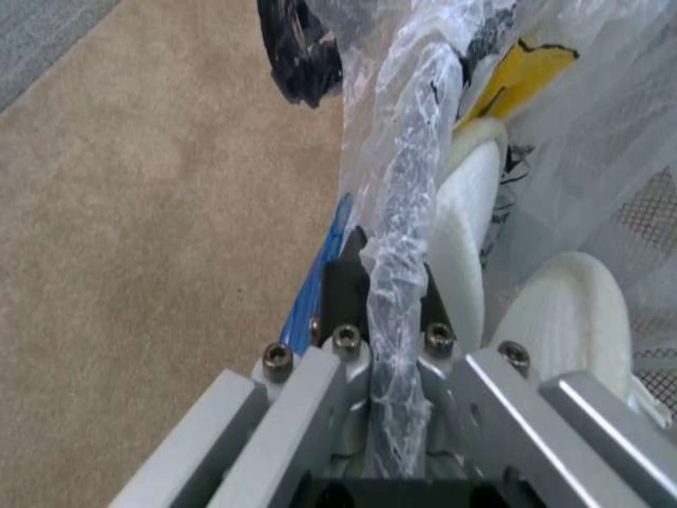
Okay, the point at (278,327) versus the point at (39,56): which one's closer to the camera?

The point at (278,327).

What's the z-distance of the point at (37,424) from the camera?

33.1 centimeters.

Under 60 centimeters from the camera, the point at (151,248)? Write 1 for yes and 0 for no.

1

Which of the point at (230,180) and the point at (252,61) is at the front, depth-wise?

The point at (230,180).

